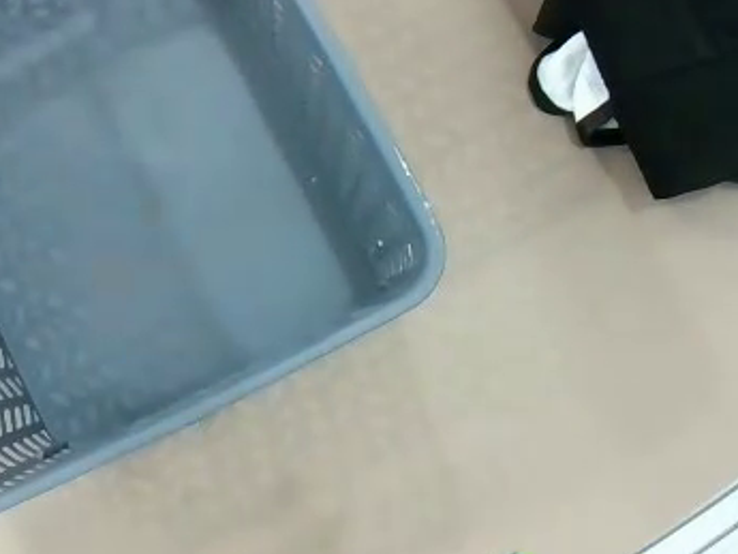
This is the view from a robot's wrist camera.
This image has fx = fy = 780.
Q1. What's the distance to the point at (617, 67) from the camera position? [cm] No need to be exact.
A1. 37 centimeters.

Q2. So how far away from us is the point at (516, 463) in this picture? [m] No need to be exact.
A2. 0.41 meters.

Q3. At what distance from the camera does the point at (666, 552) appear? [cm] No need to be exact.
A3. 55 centimeters.

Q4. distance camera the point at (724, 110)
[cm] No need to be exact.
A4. 36 centimeters.

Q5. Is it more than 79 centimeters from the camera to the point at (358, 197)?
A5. No.

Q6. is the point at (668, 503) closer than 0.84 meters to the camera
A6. Yes.

